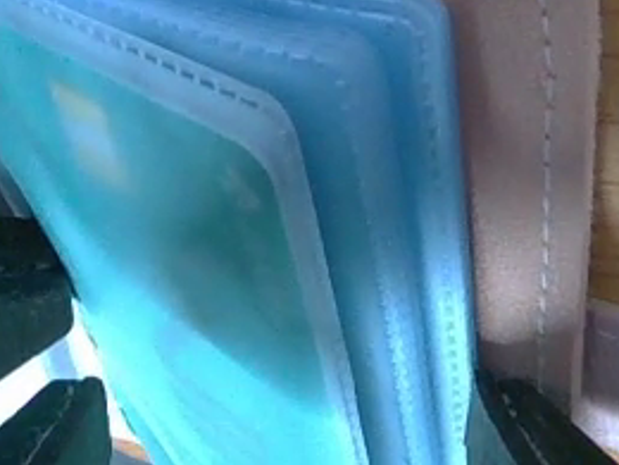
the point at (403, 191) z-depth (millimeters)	77
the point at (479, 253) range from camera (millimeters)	85
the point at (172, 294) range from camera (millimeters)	104
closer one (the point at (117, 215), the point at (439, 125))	point at (439, 125)
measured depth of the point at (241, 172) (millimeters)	75
